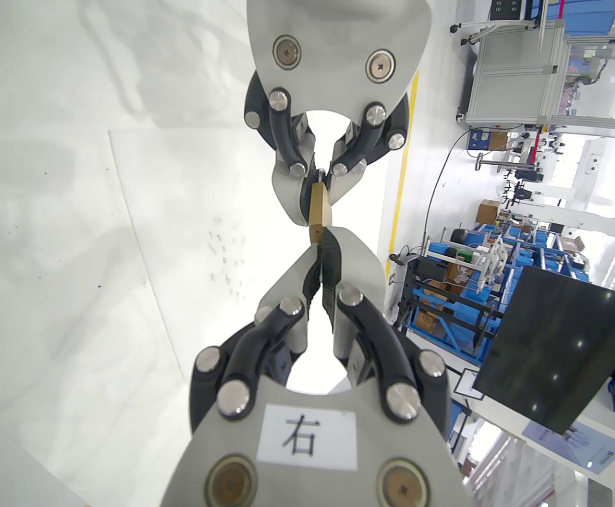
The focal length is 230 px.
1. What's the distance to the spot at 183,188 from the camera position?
roughly 22.0cm
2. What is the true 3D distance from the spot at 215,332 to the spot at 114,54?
roughly 29.8cm
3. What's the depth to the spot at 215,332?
roughly 29.4cm
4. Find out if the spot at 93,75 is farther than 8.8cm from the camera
yes
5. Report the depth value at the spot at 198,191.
roughly 23.0cm
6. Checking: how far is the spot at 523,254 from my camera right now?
roughly 429.0cm
